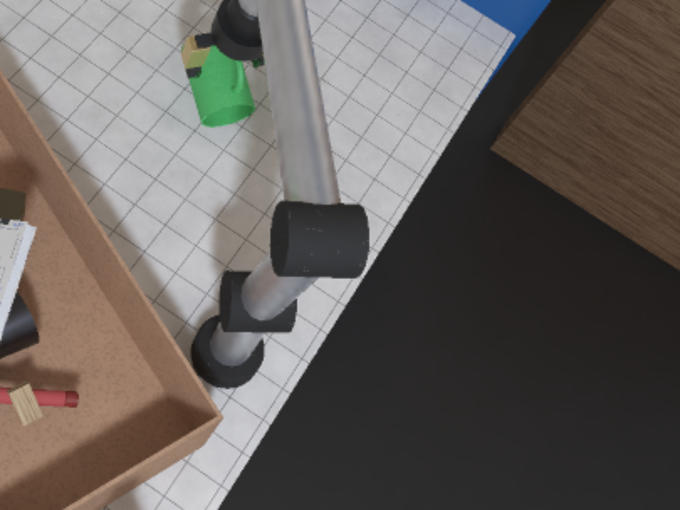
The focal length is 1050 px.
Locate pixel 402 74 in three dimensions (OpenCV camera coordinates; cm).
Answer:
(9.0, -26.3, 153.7)

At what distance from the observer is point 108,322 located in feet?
4.084

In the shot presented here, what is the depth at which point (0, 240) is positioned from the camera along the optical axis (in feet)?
3.434

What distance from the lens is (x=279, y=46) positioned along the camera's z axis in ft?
3.316

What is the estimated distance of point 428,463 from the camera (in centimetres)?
205.6

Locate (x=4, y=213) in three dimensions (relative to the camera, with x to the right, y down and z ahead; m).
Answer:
(-0.393, -0.048, 1.203)

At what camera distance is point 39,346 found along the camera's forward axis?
1.207 meters

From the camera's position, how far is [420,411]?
209.6 cm

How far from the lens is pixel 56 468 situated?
1157 millimetres

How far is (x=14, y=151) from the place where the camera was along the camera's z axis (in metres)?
1.300
